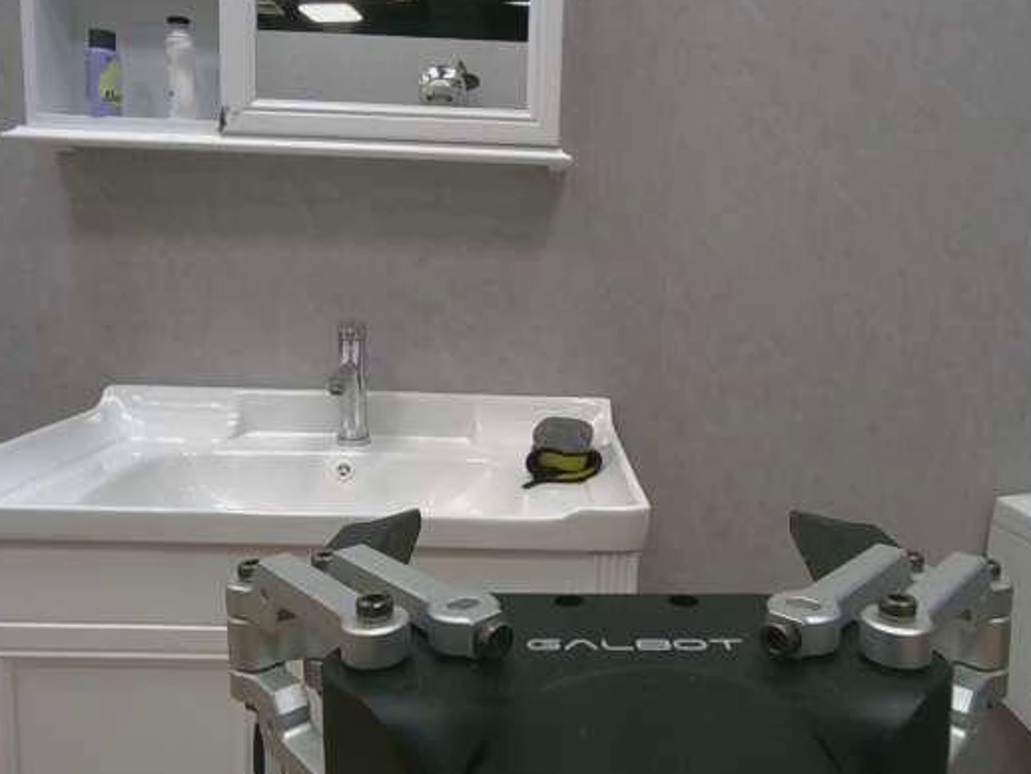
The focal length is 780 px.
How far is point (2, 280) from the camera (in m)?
1.19
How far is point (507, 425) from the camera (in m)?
1.22
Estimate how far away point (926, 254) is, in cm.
124.5
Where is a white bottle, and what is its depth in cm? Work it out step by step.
Position in the image: (182, 66)
Edges: (180, 16), (183, 118)
Apparent span = √((183 - 180)² + (118 - 16)²) = 102 px
Physical span ≈ 14.2 cm
Distance = focal length · physical span / apparent span = 780 · 14.2 / 102 = 108.6 cm
